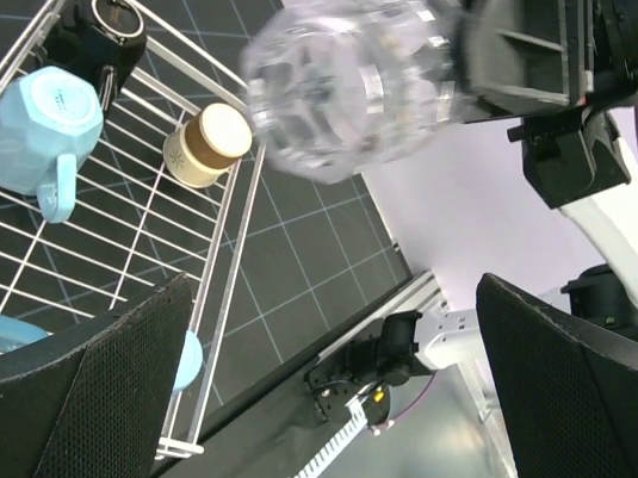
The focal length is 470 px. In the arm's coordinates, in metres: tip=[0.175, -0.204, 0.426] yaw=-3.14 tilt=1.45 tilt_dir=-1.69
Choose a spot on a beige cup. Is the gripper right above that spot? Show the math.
Beige cup: pixel (203, 149)
Going straight down, the gripper lands at: (13, 422)
Error right in the picture ≈ 0.074 m
Error up in the picture ≈ 0.276 m
Picture right, in the arm's axes = (cos(yaw), sin(yaw)) = (cos(-3.14), sin(-3.14)) = (-1.000, -0.002)
Picture up, in the arm's axes = (-sin(yaw), cos(yaw)) = (0.002, -1.000)
Move = error right · picture right + error up · picture up = 0.074 · (-1.000, -0.002) + 0.276 · (0.002, -1.000) = (-0.073, -0.276) m
New position = tip + move = (0.175, -0.204) + (-0.073, -0.276) = (0.102, -0.480) m
Length of the move = √((-0.073)² + (-0.276)²) = 0.285 m
Lined up (within 0.02 m)? 0.285 ≥ 0.02, so no
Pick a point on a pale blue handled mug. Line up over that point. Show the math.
Pale blue handled mug: pixel (41, 131)
Going straight down, the gripper lands at: (13, 422)
Error right in the picture ≈ -0.072 m (as if seen from straight overhead; perspective puts the point's pixel right of the landing spot)
Error up in the picture ≈ 0.190 m
Picture right, in the arm's axes = (cos(yaw), sin(yaw)) = (cos(-3.14), sin(-3.14)) = (-1.000, -0.002)
Picture up, in the arm's axes = (-sin(yaw), cos(yaw)) = (0.002, -1.000)
Move = error right · picture right + error up · picture up = -0.072 · (-1.000, -0.002) + 0.190 · (0.002, -1.000) = (0.072, -0.190) m
New position = tip + move = (0.175, -0.204) + (0.072, -0.190) = (0.247, -0.394) m
Length of the move = √(0.072² + (-0.190)²) = 0.203 m
Lined up to begin with (within 0.02 m)? 0.203 ≥ 0.02, so no
